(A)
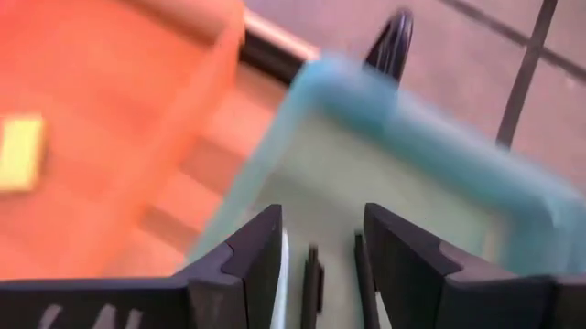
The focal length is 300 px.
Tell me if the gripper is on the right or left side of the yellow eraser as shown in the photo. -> Right
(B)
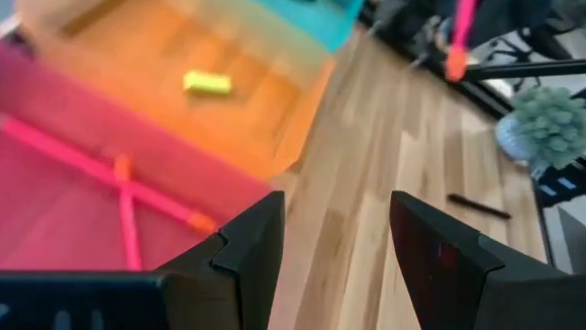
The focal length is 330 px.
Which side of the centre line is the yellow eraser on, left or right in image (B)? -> Left
